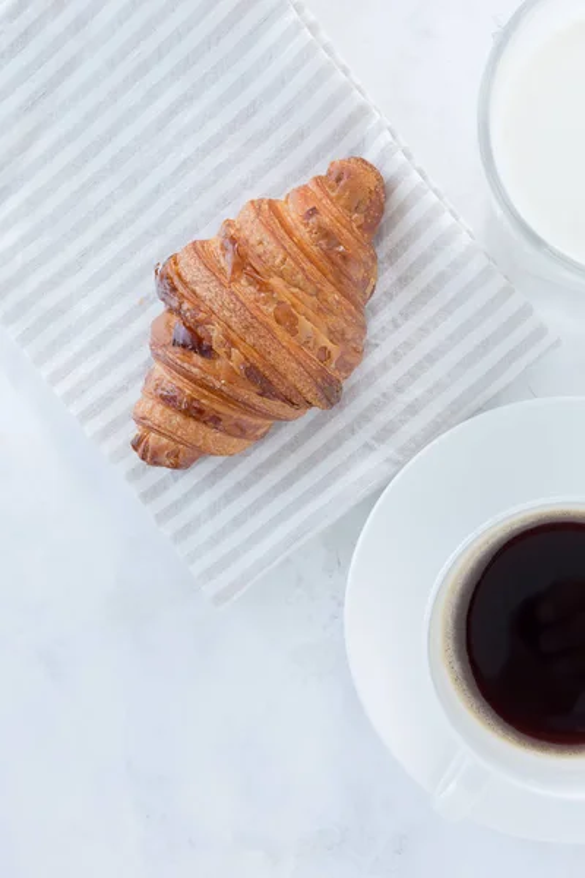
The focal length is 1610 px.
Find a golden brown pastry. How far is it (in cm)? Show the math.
Pixel: (261, 319)
Edge pixels: (152, 463), (372, 167)
Apparent size = sqrt((372 - 152)^2 + (463 - 167)^2) = 369 px
Real size: about 12.8 cm
Distance = focal length * real size / apparent size = 1610 * 12.8 / 369 = 55.8 cm
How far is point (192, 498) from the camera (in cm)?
61.5
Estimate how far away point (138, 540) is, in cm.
63.9
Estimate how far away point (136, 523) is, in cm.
63.9
